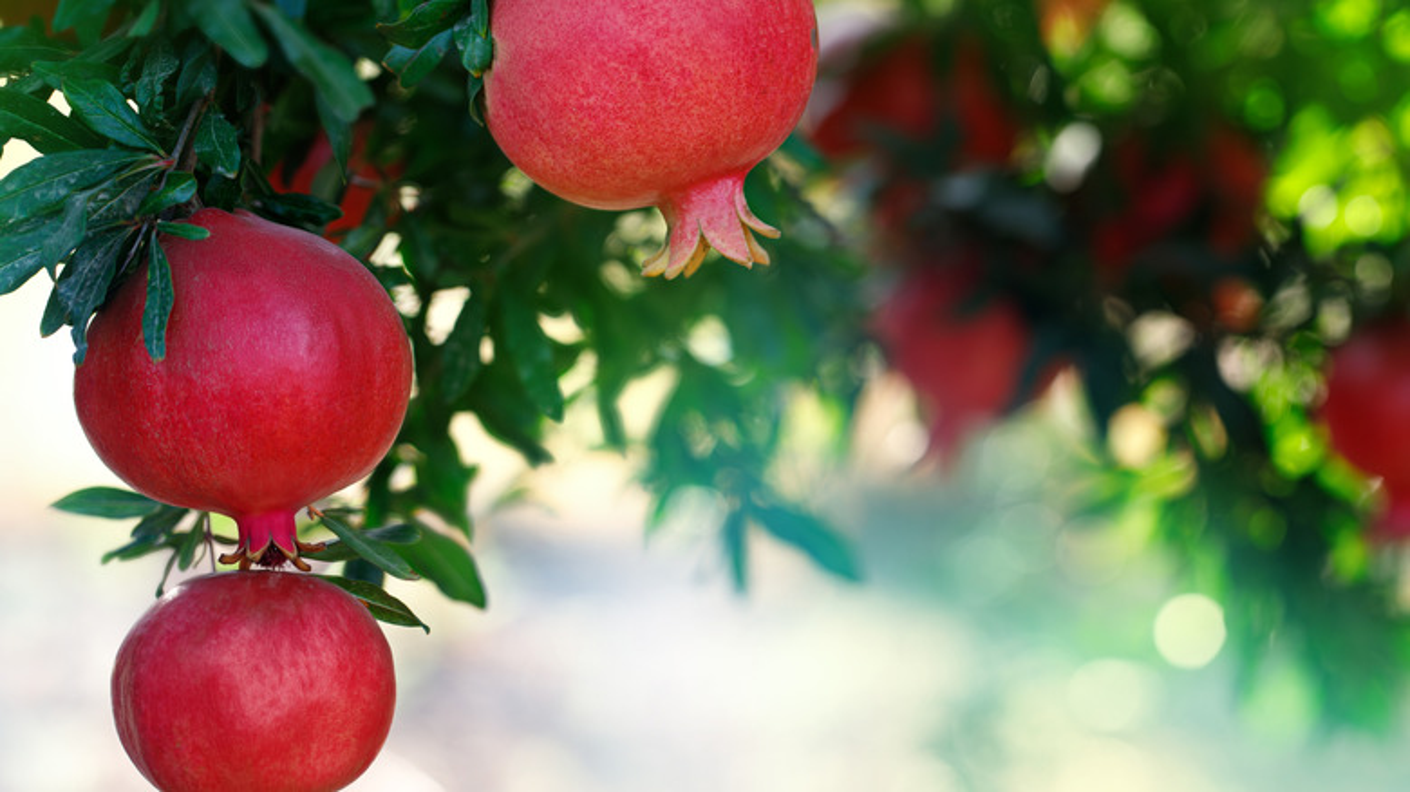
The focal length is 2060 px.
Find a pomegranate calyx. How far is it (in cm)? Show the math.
Position in the image: (709, 228)
Edges: (642, 264), (752, 212)
Size in pixels = sqrt((752 - 642)**2 + (264 - 212)**2) = 122 px
Actual size ~ 3.2 cm
Distance from the camera = focal length * actual size / size in pixels = 2060 * 3.2 / 122 = 54.0 cm
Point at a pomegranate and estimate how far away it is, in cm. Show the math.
Position in the image: (248, 380)
Edges: (118, 474), (378, 286)
Size in pixels = sqrt((378 - 118)**2 + (474 - 286)**2) = 321 px
Actual size ~ 7.9 cm
Distance from the camera = focal length * actual size / size in pixels = 2060 * 7.9 / 321 = 50.7 cm
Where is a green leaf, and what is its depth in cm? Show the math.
Position in the image: (89, 282)
Edges: (75, 362), (107, 232)
Size in pixels = sqrt((107 - 75)**2 + (362 - 232)**2) = 134 px
Actual size ~ 3.4 cm
Distance from the camera = focal length * actual size / size in pixels = 2060 * 3.4 / 134 = 52.3 cm
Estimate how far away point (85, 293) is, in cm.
51.5
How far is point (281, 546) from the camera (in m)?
0.542
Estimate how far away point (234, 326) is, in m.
0.502
